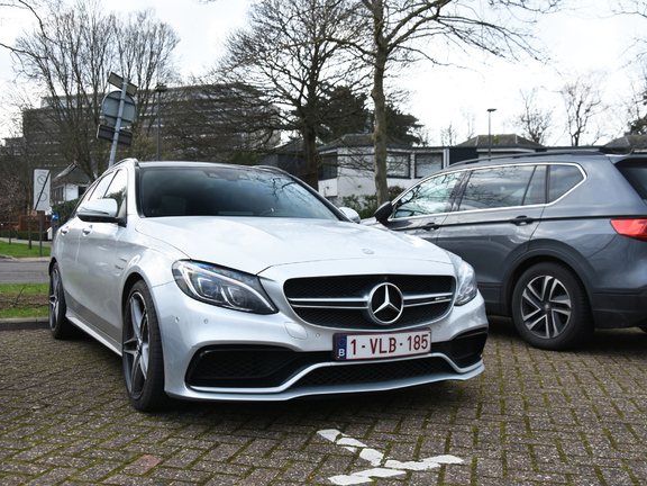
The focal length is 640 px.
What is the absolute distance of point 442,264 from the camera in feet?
12.0

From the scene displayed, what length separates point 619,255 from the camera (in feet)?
16.0

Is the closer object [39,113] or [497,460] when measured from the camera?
[497,460]

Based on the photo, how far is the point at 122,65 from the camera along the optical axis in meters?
34.9

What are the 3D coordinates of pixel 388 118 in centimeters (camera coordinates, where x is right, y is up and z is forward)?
(258, 496, 2554)

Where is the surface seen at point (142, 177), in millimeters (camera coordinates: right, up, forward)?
(-1303, 472, 4581)

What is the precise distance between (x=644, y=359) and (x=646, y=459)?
100 inches

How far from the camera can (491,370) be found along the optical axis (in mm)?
4602

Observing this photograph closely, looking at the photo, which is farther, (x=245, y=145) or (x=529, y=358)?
(x=245, y=145)

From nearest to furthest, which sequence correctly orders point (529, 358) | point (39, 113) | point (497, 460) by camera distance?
1. point (497, 460)
2. point (529, 358)
3. point (39, 113)

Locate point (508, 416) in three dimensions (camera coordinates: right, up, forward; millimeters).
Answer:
(1005, -944, 3478)

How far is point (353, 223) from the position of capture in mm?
4673

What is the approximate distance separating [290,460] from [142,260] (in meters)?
1.46

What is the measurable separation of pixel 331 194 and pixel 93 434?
138ft

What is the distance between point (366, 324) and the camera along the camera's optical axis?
10.6 feet

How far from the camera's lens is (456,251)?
20.4 feet

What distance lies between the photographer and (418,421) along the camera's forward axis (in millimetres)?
3396

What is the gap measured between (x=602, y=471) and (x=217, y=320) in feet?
5.96

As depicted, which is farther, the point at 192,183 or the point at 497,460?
the point at 192,183

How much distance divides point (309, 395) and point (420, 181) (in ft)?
14.1

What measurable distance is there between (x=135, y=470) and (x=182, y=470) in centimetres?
20

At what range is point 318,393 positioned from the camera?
3.08 meters

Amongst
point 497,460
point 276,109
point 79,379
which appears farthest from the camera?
point 276,109
